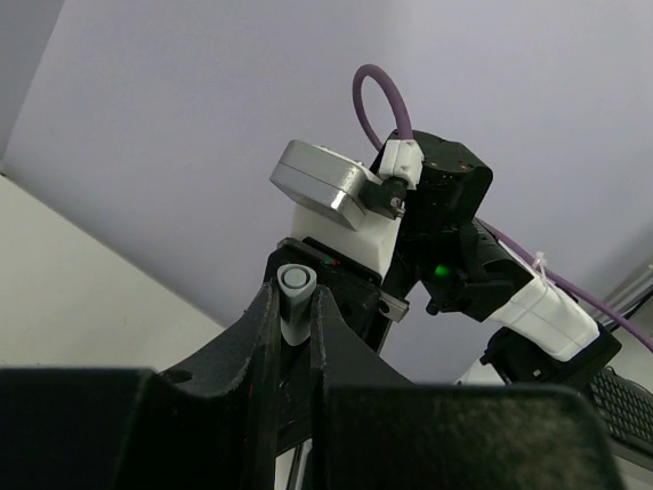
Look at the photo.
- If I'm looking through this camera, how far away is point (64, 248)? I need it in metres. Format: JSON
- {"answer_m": 0.726}
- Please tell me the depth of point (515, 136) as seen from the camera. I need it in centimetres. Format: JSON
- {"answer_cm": 70.6}
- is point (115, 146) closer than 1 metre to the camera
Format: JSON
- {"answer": true}
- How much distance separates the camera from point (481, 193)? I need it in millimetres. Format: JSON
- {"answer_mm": 305}
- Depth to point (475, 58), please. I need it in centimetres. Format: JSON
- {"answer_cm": 67.0}
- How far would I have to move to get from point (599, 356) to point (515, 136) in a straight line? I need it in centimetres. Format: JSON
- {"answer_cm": 37.7}
